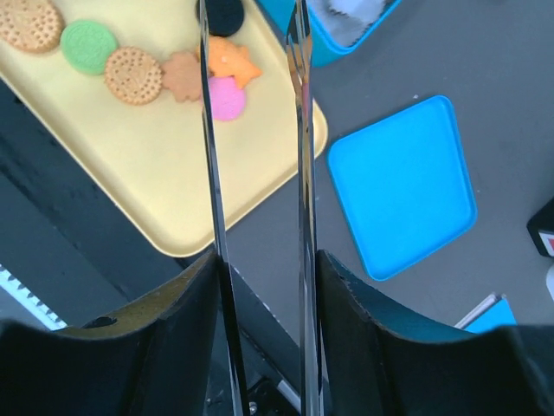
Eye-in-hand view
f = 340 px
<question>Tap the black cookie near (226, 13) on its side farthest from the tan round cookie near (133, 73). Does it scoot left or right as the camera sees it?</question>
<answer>left</answer>
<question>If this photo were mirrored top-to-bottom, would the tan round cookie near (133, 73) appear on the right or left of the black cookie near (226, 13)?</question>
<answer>left</answer>
